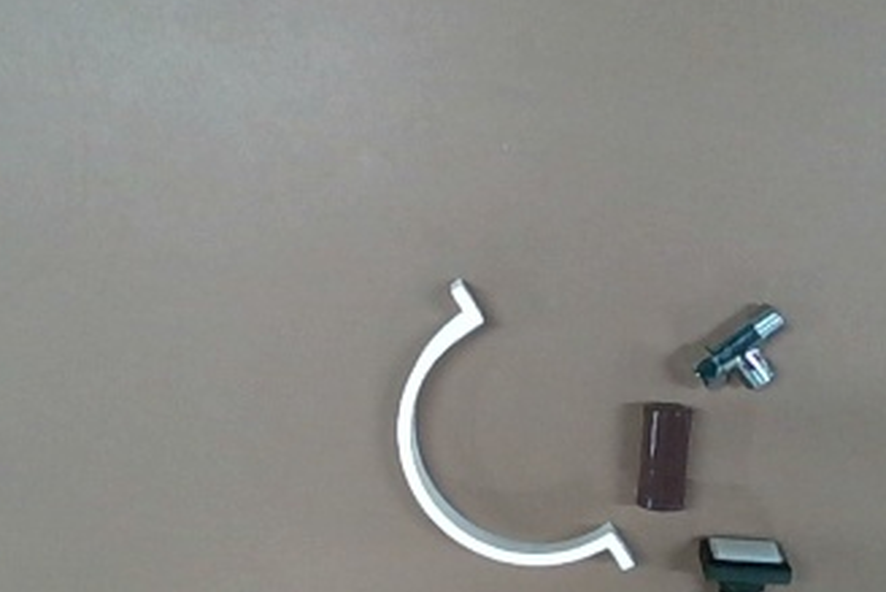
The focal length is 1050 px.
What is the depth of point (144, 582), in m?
0.669
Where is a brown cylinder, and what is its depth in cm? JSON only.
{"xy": [665, 452], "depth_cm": 61.7}
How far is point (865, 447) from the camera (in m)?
0.632
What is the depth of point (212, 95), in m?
0.613
